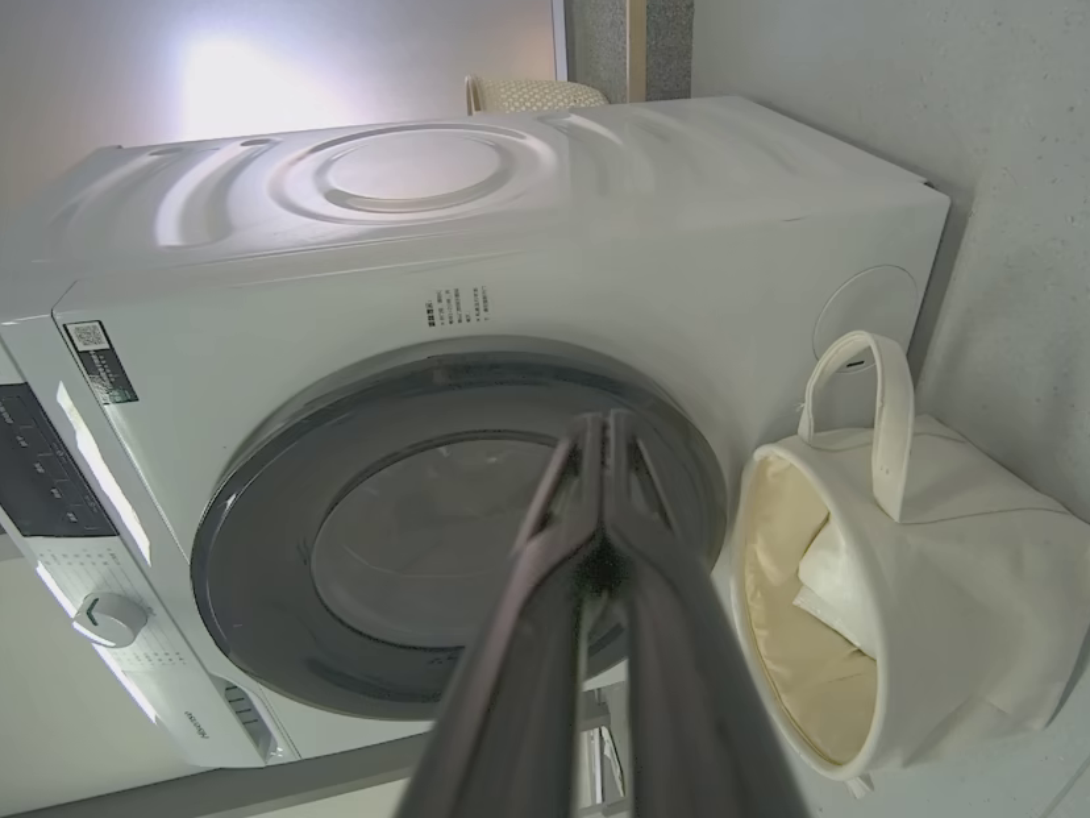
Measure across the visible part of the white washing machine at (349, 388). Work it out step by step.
Physical span ≈ 84.9 cm
Opposite edges: (37, 569), (803, 126)
Span in the image = sqrt((803 - 37)^2 + (569 - 126)^2) = 885 px
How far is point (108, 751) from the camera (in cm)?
168.9
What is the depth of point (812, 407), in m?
0.569
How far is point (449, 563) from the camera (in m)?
0.670
